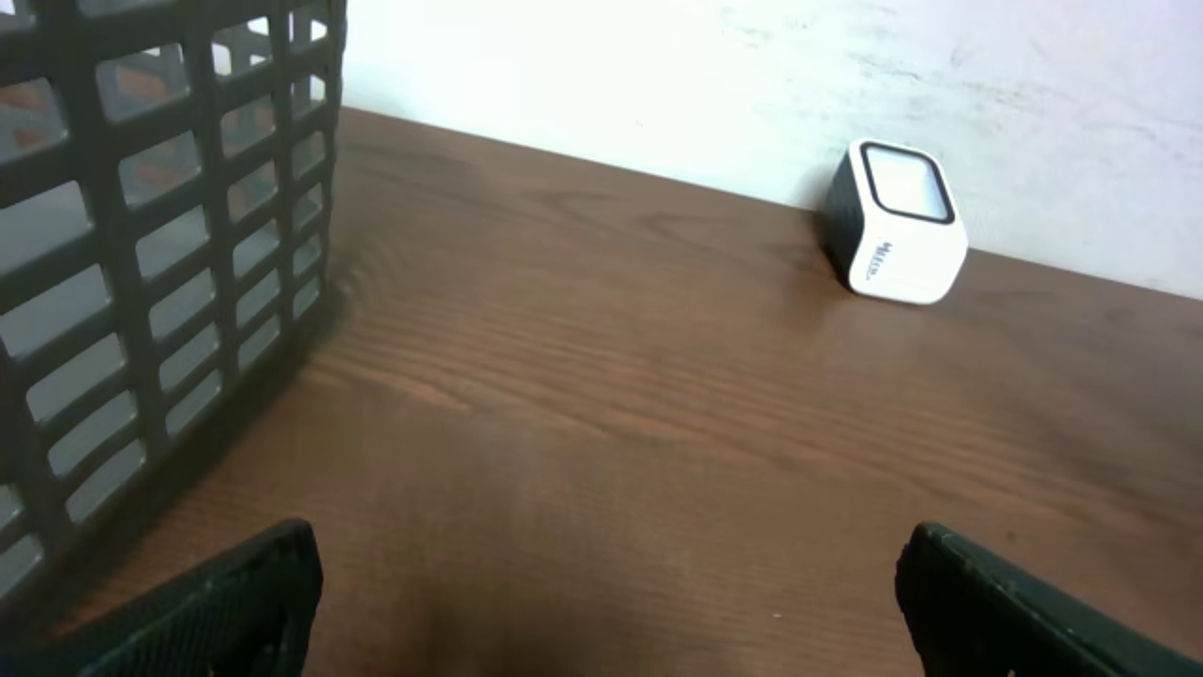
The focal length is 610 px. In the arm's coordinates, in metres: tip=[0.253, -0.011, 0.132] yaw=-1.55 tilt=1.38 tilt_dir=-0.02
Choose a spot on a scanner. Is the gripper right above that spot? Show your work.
Scanner: pixel (899, 222)
Going straight down, the gripper lands: below the picture
Offset right in the picture ≈ 0.238 m
Offset up in the picture ≈ 0.356 m
Picture right, in the arm's axes = (cos(yaw), sin(yaw)) = (cos(-1.55), sin(-1.55)) = (0.021, -1.000)
Picture up, in the arm's axes = (-sin(yaw), cos(yaw)) = (1.000, 0.021)
Move = offset right × picture right + offset up × picture up = 0.238 × (0.021, -1.000) + 0.356 × (1.000, 0.021) = (0.361, -0.231) m
New position = tip + move = (0.253, -0.011) + (0.361, -0.231) = (0.614, -0.242) m
Length of the move = √(0.361² + (-0.231)²) = 0.429 m
Lined up (within 0.02 m)? 0.429 ≥ 0.02, so no
